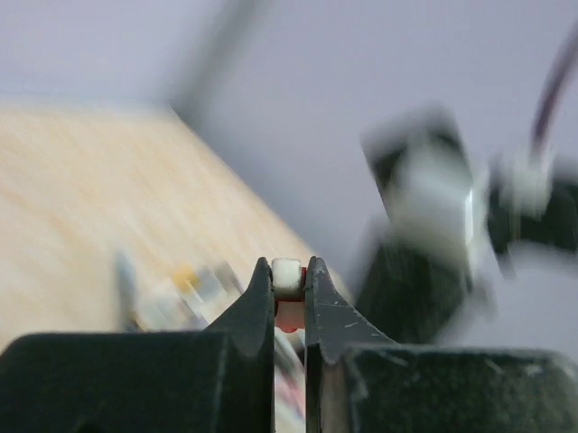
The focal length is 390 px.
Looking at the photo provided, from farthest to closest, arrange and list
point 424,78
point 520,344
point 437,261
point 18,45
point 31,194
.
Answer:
point 424,78, point 18,45, point 31,194, point 437,261, point 520,344

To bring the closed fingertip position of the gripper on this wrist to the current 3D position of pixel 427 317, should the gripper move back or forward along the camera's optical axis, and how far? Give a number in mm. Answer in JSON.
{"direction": "forward", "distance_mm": 92}

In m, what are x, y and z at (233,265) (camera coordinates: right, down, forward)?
(-0.082, 0.073, 0.583)

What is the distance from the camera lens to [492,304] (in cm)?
67.0

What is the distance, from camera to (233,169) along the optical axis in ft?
2.857

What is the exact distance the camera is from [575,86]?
1.864 feet

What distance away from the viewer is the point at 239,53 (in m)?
0.806

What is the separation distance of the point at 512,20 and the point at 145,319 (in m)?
0.673

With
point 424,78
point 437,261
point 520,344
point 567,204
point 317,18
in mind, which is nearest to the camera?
point 520,344

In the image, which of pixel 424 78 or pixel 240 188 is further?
pixel 240 188

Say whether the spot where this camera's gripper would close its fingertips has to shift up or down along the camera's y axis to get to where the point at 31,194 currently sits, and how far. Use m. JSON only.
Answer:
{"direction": "up", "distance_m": 0.045}

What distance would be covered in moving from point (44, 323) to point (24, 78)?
1.166ft

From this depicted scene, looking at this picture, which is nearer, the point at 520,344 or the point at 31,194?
the point at 520,344

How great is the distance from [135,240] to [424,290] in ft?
1.249

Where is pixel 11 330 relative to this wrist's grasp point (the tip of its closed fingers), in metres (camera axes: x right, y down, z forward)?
(-0.239, 0.078, 0.184)

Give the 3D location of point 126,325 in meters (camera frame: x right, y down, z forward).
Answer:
(-0.167, 0.112, 0.403)

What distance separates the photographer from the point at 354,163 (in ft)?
2.441

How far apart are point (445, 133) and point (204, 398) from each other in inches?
11.83

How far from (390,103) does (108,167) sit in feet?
1.582

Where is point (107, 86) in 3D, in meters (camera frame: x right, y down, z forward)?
(-0.293, -0.211, 0.632)

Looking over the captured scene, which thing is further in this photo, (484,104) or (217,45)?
(217,45)

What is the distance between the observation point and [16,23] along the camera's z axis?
1.542ft

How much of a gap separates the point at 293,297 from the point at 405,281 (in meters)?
0.148

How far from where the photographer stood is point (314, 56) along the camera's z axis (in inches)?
29.42

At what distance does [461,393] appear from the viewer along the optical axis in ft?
0.102

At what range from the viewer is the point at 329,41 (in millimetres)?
731

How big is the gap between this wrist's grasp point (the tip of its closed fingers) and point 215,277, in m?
0.407
